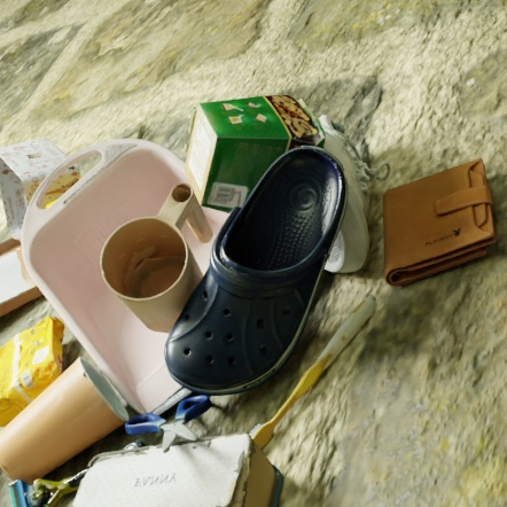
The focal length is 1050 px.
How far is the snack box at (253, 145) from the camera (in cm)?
104.9
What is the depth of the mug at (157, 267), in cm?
101.0
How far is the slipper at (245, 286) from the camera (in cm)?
94.6
